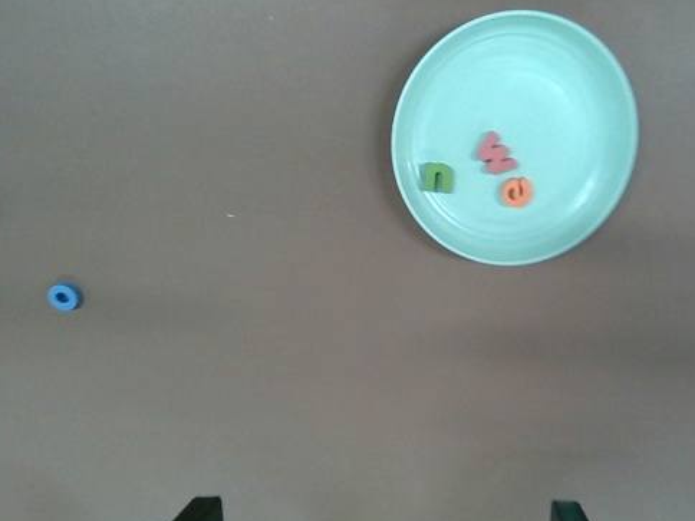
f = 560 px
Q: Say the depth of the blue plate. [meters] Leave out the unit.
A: 0.446
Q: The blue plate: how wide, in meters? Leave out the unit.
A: 0.196
